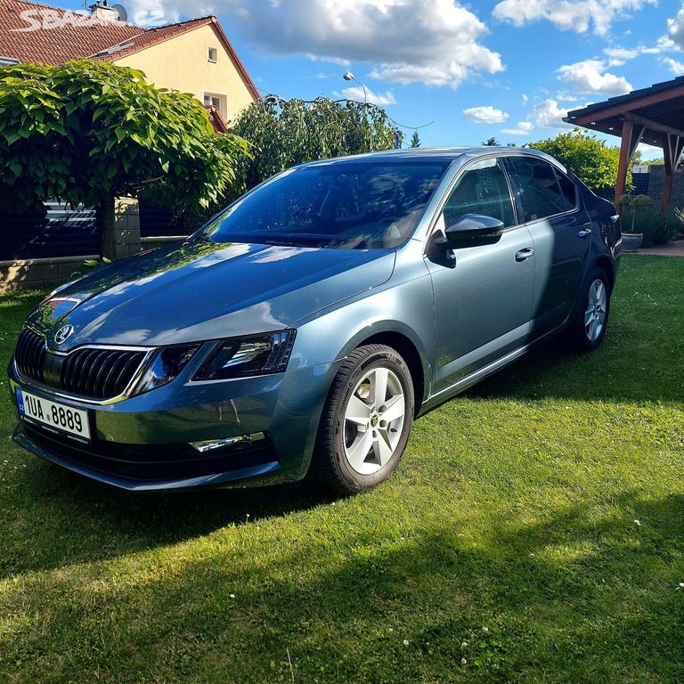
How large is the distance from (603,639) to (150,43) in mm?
25494

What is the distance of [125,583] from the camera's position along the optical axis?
239 centimetres

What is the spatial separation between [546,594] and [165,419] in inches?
59.8

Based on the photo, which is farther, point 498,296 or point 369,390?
point 498,296

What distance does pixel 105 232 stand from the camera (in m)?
8.75

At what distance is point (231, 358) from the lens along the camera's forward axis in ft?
8.16

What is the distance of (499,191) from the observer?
4023 mm

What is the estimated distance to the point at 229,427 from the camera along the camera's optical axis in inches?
97.0

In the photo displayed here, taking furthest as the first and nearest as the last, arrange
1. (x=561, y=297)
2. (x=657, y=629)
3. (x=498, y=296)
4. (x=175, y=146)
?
1. (x=175, y=146)
2. (x=561, y=297)
3. (x=498, y=296)
4. (x=657, y=629)

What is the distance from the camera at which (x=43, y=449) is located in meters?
2.85

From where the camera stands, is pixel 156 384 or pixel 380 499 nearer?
pixel 156 384

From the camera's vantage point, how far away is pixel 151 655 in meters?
2.03

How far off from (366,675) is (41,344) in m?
1.92

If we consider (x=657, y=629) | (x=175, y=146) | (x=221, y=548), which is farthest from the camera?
(x=175, y=146)

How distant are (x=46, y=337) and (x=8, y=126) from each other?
5.16 meters

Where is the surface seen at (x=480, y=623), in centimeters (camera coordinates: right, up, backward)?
(46, -94, -212)

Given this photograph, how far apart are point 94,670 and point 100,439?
84 cm

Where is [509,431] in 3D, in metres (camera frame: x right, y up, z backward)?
(0.98, -0.52, -3.73)

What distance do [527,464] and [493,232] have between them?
1222 mm

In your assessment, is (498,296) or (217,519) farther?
(498,296)

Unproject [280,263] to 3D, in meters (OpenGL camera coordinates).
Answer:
(-0.29, 0.38, -3.06)

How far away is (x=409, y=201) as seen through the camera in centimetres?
348

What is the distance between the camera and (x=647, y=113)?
1477cm
